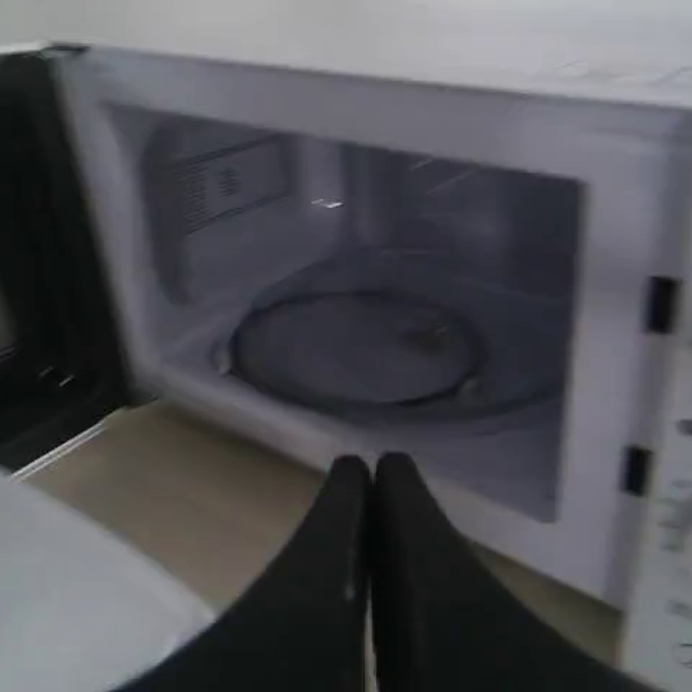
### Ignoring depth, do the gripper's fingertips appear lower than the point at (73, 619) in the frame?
no

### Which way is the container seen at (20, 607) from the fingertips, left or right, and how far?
14.3 centimeters to the left

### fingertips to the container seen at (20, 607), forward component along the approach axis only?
13.2 centimeters

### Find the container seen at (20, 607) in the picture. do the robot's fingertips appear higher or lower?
higher

